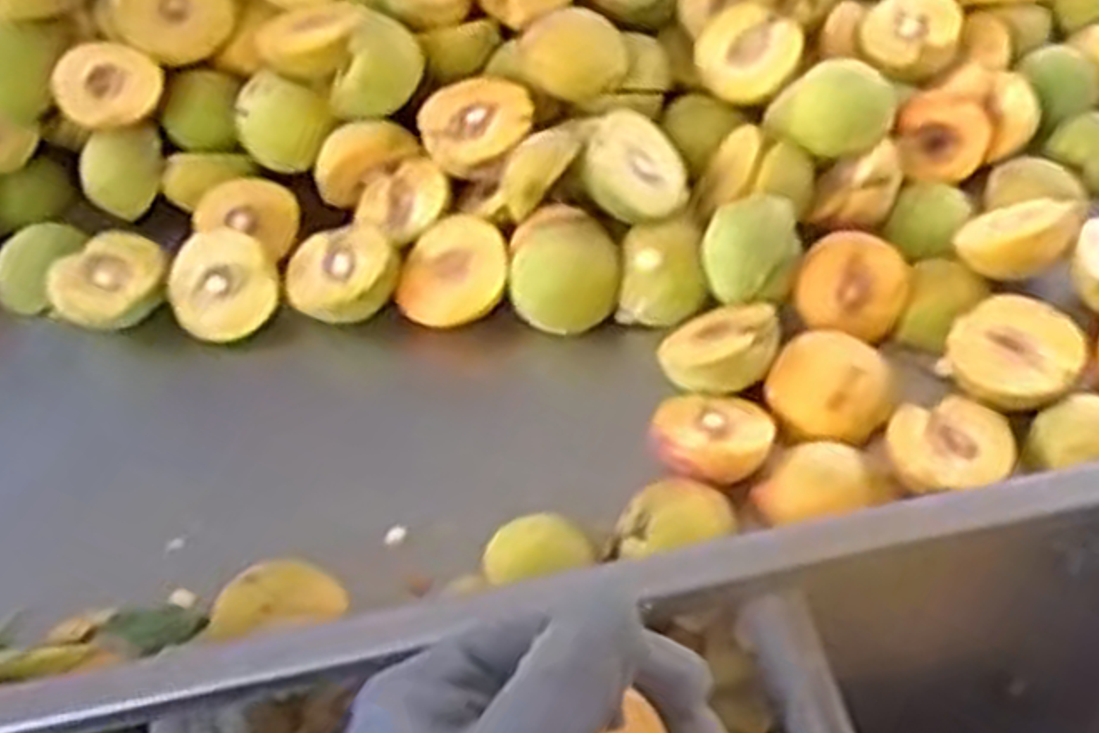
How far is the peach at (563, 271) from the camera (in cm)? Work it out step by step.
Endpoints: (563, 204), (563, 338)
True span: about 7.3 cm
Span in the image = 338 - 204 = 134 px
Focal length: about 1370 px
Distance = focal length * true span / span in the image = 1370 * 7.3 / 134 = 74.6 cm
